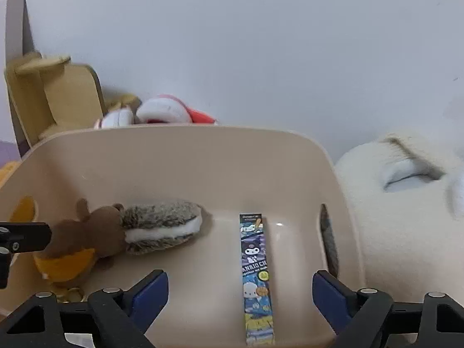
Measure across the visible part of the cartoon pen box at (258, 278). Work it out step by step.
True size ~ 2.4 cm
Opposite edges: (242, 280), (269, 278)
Size in pixels = sqrt((269 - 242)**2 + (280 - 278)**2) = 27 px
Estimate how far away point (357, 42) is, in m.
0.318
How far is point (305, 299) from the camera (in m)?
0.272
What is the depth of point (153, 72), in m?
0.422
